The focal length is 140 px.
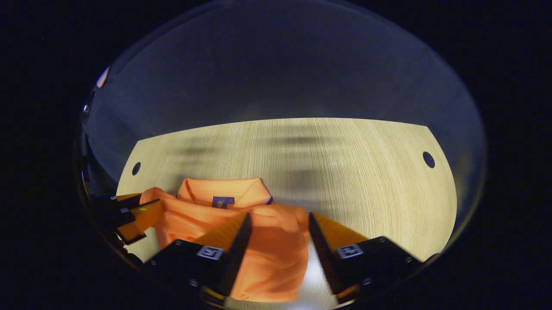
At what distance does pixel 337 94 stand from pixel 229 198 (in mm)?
314

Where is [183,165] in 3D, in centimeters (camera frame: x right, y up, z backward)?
(-21.6, -1.7, -26.5)

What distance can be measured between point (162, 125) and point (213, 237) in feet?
1.30

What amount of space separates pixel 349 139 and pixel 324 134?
0.06 m

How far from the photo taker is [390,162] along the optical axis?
219 mm

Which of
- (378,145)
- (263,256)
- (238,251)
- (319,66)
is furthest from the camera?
(378,145)

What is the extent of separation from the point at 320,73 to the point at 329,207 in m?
0.26

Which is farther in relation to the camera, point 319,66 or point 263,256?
point 319,66

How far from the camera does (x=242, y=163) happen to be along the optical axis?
0.833ft

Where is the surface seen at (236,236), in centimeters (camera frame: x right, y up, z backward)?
(-3.5, -7.8, -10.0)

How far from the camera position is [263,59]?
175 mm

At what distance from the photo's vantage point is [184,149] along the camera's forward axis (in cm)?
29.2

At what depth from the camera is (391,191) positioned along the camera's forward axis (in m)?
0.18

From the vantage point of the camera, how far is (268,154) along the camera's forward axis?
0.857ft

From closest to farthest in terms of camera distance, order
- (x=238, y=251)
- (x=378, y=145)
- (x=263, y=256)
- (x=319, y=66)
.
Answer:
(x=238, y=251) → (x=263, y=256) → (x=319, y=66) → (x=378, y=145)

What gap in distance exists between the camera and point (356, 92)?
0.756ft

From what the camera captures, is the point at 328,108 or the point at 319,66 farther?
the point at 328,108

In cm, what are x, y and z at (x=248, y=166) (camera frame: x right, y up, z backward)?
(-5.3, -1.7, -24.9)

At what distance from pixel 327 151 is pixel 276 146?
10.1 centimetres

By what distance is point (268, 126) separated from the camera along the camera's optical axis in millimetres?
304

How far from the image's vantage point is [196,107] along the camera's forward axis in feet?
0.85

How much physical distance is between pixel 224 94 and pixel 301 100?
16.2cm

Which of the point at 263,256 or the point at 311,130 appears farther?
the point at 311,130
